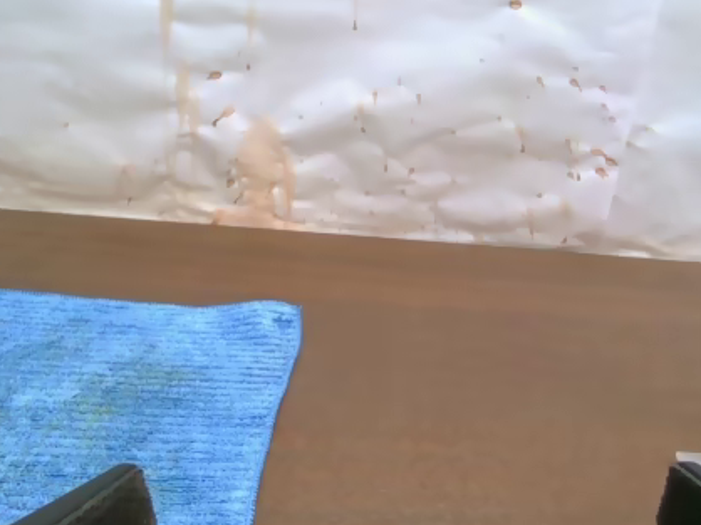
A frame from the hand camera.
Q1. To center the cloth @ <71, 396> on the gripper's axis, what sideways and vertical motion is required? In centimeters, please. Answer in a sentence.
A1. It's 21.6 cm to the left and 13.5 cm down in the gripper's frame.

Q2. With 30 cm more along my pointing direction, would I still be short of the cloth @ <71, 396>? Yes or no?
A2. no

